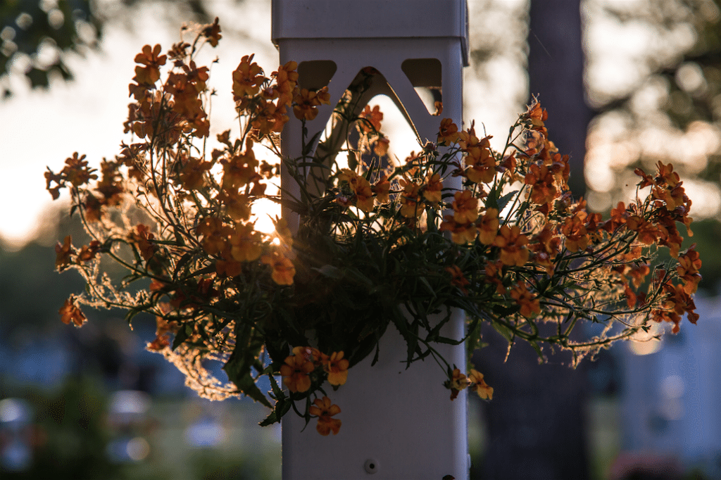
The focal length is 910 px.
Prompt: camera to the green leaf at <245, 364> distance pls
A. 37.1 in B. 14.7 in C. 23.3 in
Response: C

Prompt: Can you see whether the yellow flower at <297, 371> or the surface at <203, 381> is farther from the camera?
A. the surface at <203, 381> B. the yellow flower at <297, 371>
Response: A

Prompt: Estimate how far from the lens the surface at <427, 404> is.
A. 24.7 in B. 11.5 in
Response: A

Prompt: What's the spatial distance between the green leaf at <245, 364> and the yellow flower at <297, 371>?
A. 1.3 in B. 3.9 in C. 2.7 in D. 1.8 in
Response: D

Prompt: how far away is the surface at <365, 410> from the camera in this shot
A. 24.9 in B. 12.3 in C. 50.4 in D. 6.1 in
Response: A

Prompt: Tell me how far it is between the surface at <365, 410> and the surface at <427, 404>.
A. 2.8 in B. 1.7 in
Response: B

